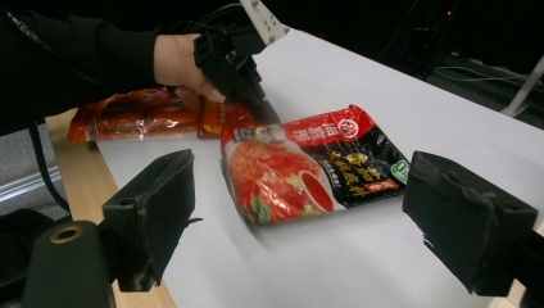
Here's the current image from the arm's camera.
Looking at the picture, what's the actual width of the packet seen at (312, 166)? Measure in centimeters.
19.6 centimeters

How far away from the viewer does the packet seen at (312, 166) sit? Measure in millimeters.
296 millimeters

